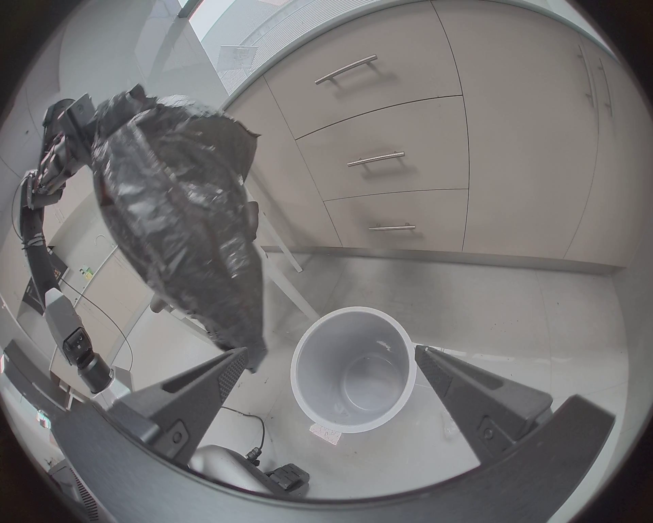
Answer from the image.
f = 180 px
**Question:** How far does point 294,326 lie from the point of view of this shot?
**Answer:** About 27.0 in

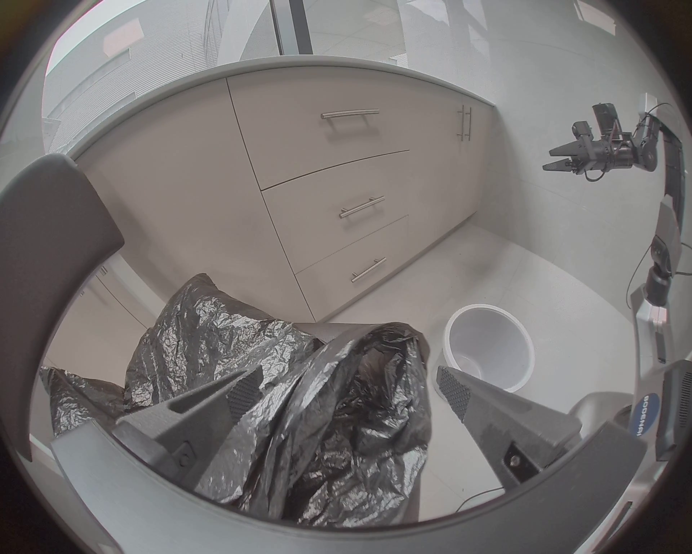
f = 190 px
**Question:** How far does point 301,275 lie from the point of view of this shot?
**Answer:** About 19.3 in

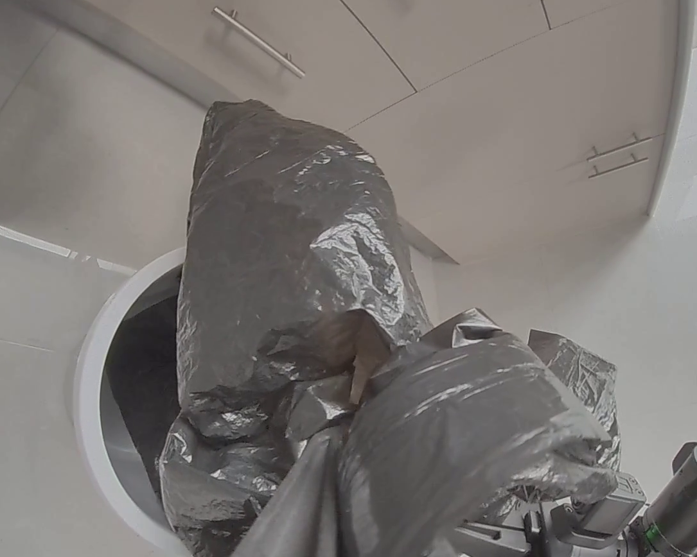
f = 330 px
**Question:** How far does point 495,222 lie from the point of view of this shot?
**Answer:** About 34.8 in

